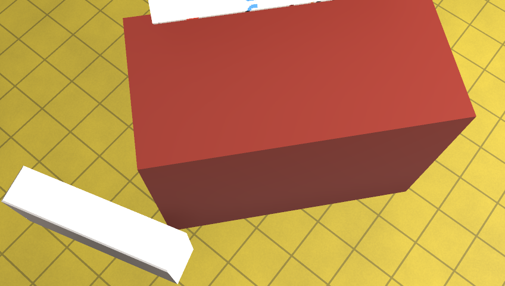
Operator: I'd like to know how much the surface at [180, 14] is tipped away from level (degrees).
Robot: 45
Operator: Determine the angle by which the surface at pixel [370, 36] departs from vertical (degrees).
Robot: 90
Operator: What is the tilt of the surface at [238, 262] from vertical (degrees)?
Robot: 90
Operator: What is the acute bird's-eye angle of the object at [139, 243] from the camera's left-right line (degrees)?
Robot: 22
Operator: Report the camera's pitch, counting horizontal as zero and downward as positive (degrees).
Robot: 67
